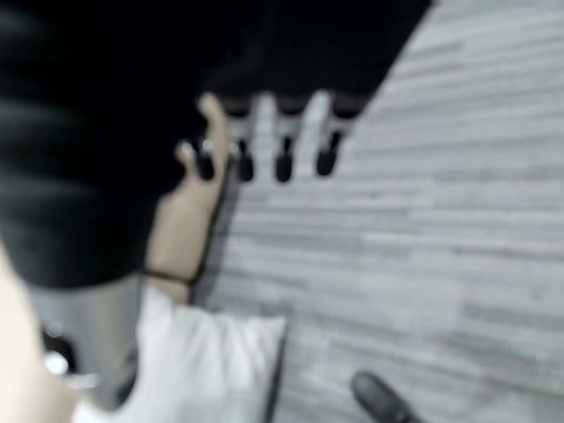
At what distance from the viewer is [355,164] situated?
2.414ft

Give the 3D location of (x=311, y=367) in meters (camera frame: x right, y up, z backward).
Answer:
(0.094, -0.312, -0.613)

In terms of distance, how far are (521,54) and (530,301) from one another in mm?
570

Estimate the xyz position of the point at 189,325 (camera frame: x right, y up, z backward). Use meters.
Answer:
(-0.153, -0.196, -0.543)

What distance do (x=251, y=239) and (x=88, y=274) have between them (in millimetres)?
731

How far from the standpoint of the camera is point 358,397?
1.752ft

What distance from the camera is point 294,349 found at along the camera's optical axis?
64.2 cm

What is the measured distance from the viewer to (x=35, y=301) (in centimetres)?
8.0

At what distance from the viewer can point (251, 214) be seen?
836 millimetres

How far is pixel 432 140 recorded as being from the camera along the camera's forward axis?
0.670m

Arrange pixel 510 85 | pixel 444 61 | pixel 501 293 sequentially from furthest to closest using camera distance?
pixel 444 61 > pixel 510 85 > pixel 501 293

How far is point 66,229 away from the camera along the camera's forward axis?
0.218 ft

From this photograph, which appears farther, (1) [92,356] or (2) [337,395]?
(2) [337,395]

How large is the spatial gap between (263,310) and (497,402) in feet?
1.579

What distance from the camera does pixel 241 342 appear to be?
1.901ft

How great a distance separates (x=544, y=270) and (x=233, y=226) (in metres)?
0.712

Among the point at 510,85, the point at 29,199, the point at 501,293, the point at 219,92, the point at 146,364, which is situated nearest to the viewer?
the point at 29,199

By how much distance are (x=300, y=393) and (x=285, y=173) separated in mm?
587

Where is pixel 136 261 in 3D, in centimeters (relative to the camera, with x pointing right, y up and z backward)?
(-4.0, -1.1, -8.3)

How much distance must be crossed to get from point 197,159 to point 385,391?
0.571m

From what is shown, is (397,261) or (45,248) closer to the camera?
(45,248)

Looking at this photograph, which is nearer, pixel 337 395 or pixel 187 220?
pixel 337 395

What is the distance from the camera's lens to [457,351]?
52.5 centimetres
